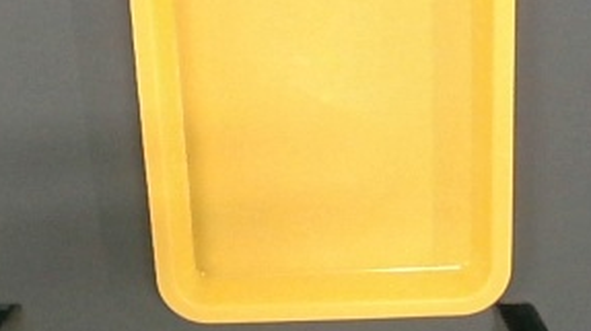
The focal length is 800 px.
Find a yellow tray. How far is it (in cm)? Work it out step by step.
Position in the image: (324, 13)
Opposite edges: (140, 101), (511, 87)
Size in pixels = sqrt((511 - 140)^2 + (101 - 87)^2) = 371 px
Actual size ≈ 26.2 cm
Depth = focal length * actual size / size in pixels = 800 * 26.2 / 371 = 56.5 cm
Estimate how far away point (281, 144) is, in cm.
59.5
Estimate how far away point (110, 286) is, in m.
0.624
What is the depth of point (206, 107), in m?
0.590
